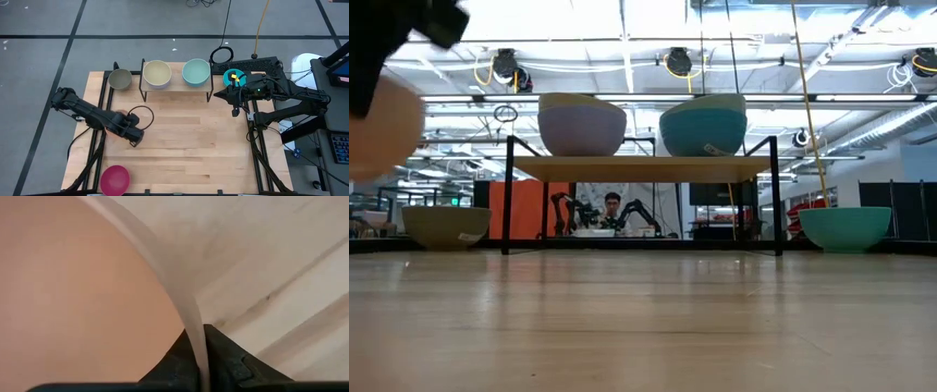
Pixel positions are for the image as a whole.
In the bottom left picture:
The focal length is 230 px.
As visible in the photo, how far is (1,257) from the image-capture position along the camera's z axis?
12.5 centimetres

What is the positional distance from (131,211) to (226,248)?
9.7cm

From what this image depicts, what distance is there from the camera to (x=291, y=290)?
22.2 cm

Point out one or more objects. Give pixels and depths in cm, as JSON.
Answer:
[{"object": "orange bowl", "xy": [53, 296], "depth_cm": 13.5}]

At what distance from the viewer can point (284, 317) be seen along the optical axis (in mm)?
230

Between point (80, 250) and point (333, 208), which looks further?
point (333, 208)

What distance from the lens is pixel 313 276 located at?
0.216m

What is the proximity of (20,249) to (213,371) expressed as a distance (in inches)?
4.61

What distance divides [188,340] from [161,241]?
0.153 metres

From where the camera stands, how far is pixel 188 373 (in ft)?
0.204

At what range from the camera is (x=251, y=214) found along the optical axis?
20.8cm

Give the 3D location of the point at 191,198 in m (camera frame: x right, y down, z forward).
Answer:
(0.015, -0.088, 0.209)

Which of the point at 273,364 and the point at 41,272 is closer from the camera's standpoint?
the point at 41,272

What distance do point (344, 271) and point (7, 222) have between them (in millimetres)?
266

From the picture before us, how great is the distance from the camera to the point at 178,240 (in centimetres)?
22.0

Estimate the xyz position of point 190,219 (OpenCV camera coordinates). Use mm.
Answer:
(15, -70, 214)

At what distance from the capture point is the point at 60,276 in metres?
0.129

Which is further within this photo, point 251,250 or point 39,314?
point 251,250
